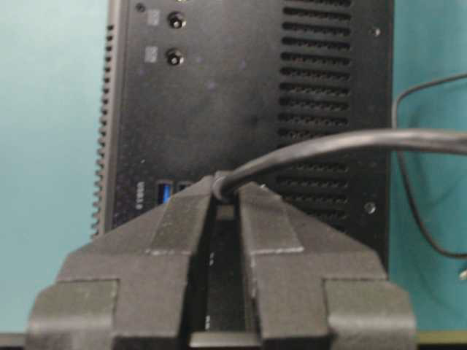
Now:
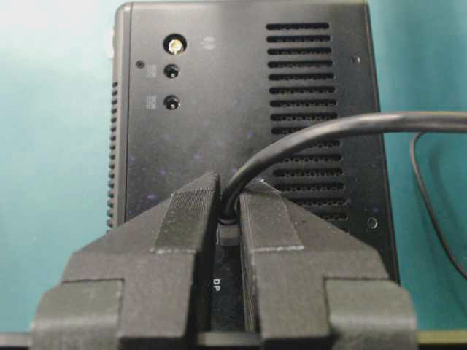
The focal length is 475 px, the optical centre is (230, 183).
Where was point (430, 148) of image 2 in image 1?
[412, 110]
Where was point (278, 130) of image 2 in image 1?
[285, 101]
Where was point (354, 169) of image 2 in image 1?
[358, 151]
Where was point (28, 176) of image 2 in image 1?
out of view
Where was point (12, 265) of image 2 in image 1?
out of view
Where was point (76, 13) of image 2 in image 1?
out of view
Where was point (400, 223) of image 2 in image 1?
hidden
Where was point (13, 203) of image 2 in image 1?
out of view
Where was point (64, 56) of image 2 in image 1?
out of view
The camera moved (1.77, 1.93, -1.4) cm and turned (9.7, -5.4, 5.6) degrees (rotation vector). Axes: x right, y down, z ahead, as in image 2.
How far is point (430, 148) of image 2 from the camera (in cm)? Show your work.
In image 1: (412, 110)
Lens distortion: small
With the camera's turn undone = (412, 110) rotated by (-9.7, 5.4, -5.6) degrees = (458, 170)
Parallax in x = 458 − 430 = 28 px
Pixels from centre = 458 − 230 = 228 px
Depth = (focal length × move right − pixels from centre × move ahead) / parallax = (475 × 1.77 − 228 × (-1.4)) / 28 = (840.75 − (-319.2)) / 28 = 1159.95 / 28 = 41.4 cm
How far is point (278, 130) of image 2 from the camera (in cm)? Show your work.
In image 1: (285, 101)
Lens distortion: small
With the camera's turn undone = (285, 101) rotated by (-9.7, 5.4, -5.6) degrees = (325, 174)
Parallax in x = 325 − 278 = 47 px
Pixels from centre = 325 − 230 = 95 px
Depth = (focal length × move right − pixels from centre × move ahead) / parallax = (475 × 1.77 − 95 × (-1.4)) / 47 = (840.75 − (-133)) / 47 = 973.75 / 47 = 20.7 cm
